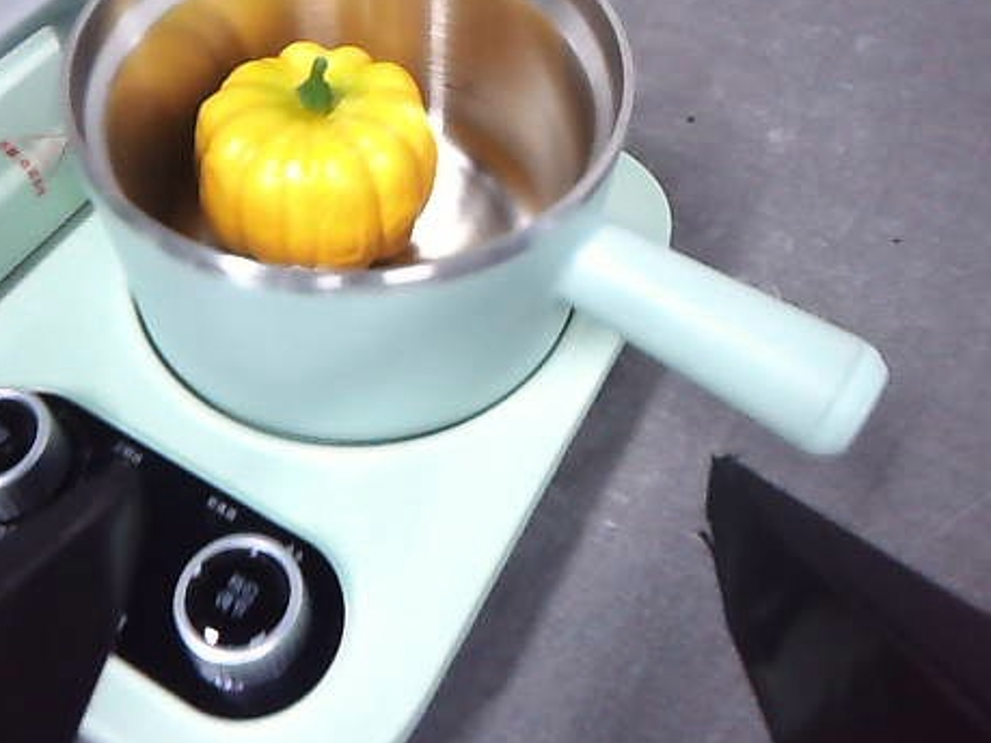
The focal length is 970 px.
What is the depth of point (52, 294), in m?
0.325
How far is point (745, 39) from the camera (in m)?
0.496
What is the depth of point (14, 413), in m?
0.275
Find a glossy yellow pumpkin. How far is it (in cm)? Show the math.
Position in the image: (314, 145)
Edges: (197, 154), (435, 154)
Apparent size = 435 − 197 = 238 px
Physical size ≈ 7.6 cm
Distance = focal length × physical size / apparent size = 970 × 7.6 / 238 = 31.0 cm
